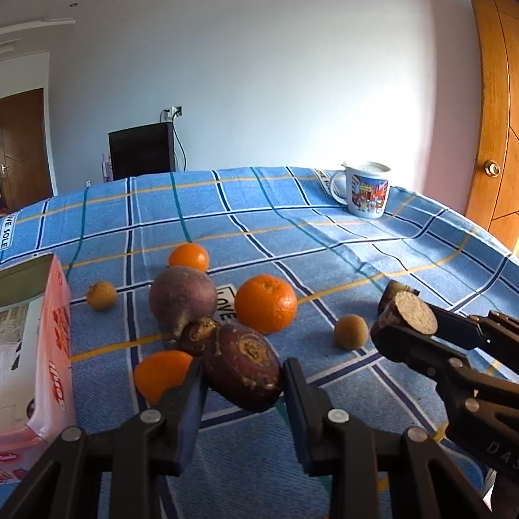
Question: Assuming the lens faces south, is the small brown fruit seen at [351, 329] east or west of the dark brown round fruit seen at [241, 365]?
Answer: West

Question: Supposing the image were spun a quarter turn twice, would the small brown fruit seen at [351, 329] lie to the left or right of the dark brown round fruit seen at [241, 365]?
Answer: Left

